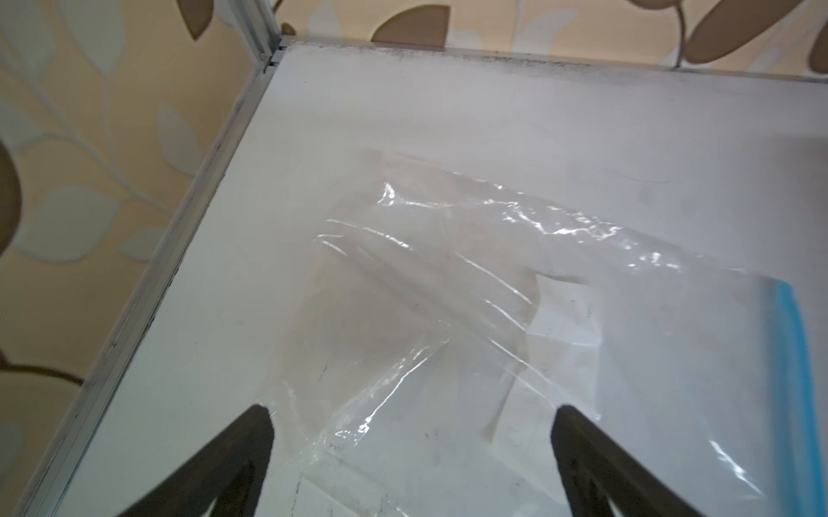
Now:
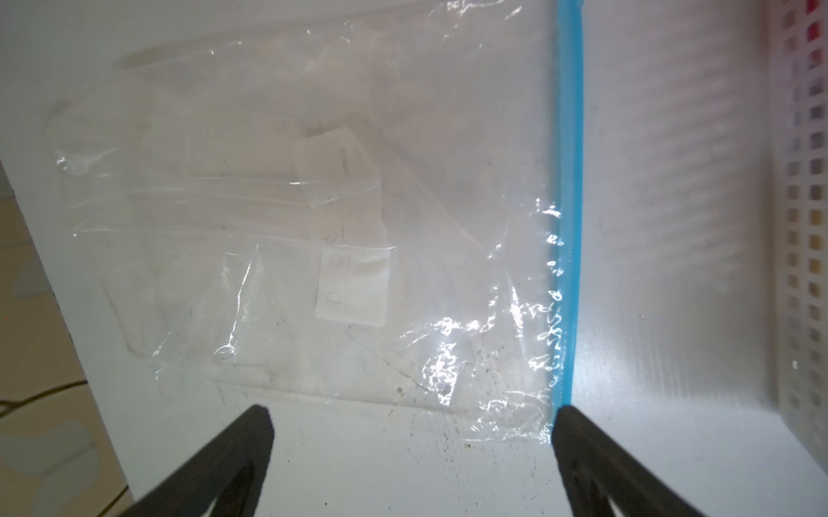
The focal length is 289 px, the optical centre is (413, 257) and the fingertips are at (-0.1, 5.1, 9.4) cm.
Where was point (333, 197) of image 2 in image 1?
[551, 334]
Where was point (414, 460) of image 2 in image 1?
out of view
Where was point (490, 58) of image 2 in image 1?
[718, 301]
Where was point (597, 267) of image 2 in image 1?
out of view
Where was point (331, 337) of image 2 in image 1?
[490, 487]
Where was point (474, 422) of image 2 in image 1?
out of view
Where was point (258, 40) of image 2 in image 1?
[533, 200]
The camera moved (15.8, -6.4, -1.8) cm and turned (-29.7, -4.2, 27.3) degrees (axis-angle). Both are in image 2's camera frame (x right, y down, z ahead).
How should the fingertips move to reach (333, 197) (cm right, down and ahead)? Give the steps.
Match in image 1: (551, 334)
Lens distortion: small
Corrected for the turn = (551, 334) rotated by (29.7, 4.2, -27.3) degrees = (571, 100)
Disparity in x = 571 - 333 = 238 px
Pixels from centre = 571 - 413 = 158 px
Depth = (focal length · move right - pixels from centre · move ahead) / disparity = (289 · 15.8 - 158 · (-1.8)) / 238 = (4566.2 - (-284.4)) / 238 = 4850.6 / 238 = 20.4 cm
Right of the camera ≈ -5.7 cm
Down from the camera ≈ -4.0 cm
From the fingertips = (right, down, depth) - fingertips = (-5.7, -4.0, 20.4) - (-0.1, 5.1, 9.4) = (-5.6, -9.1, 11.0) cm
Would closing now pinch that exact spot? no
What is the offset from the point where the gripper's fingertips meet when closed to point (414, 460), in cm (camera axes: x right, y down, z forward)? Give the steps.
Match in image 1: out of view, so can't triangulate
Estimated depth ≈ 22.6 cm
Right of the camera ≈ 0.1 cm
Down from the camera ≈ 14.9 cm
From the fingertips = (right, down, depth) - fingertips = (0.1, 14.9, 22.6) - (-0.1, 5.1, 9.4) = (0.2, 9.8, 13.2) cm
Would closing now pinch that exact spot? no
